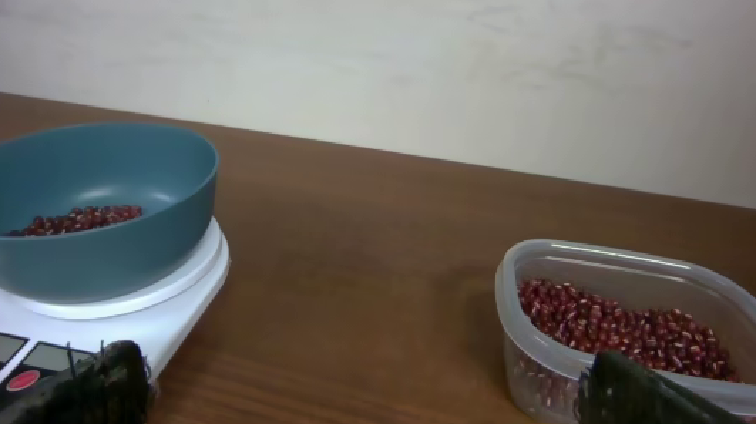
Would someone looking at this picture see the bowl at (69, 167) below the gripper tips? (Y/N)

N

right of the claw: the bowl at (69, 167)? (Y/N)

N

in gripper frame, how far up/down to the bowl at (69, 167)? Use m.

0.057 metres down

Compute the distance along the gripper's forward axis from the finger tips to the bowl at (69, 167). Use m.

0.269 metres

